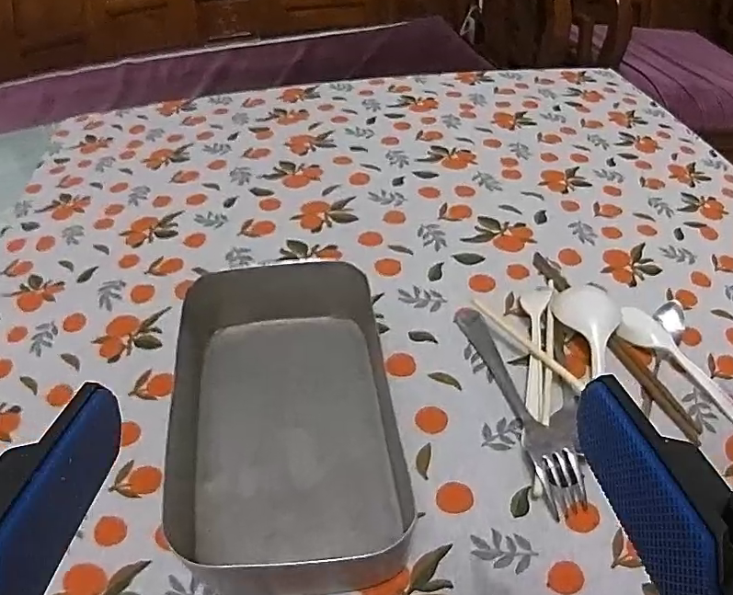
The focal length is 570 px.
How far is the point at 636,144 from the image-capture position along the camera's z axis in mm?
616

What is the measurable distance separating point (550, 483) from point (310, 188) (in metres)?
0.362

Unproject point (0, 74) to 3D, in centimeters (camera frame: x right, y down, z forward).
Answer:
(-95.8, -55.4, 116.3)

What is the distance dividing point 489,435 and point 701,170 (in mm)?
453

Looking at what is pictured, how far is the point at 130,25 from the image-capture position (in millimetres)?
1176

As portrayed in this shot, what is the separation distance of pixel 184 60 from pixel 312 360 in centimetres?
102.4

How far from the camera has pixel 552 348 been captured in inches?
15.20

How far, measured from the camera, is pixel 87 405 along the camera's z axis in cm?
10.2

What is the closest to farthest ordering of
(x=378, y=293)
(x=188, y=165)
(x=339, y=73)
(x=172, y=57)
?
(x=378, y=293)
(x=188, y=165)
(x=339, y=73)
(x=172, y=57)

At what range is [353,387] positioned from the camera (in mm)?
373

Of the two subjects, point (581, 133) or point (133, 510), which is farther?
point (581, 133)

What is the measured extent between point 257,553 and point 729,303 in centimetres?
41.3

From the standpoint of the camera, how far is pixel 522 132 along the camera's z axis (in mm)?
634

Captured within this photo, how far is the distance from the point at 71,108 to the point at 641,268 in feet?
3.511

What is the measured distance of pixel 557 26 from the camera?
2.635 ft

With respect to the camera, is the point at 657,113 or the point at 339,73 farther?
the point at 339,73

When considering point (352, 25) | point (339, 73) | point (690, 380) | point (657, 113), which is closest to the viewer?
point (690, 380)

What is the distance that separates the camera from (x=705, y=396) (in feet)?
1.154

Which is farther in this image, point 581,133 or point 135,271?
point 581,133

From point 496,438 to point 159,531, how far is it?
0.211m

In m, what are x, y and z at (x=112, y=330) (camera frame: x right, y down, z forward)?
(-0.197, 0.030, 0.411)

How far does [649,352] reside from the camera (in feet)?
1.264

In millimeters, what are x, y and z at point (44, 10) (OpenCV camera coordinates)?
(-813, -697, 1116)
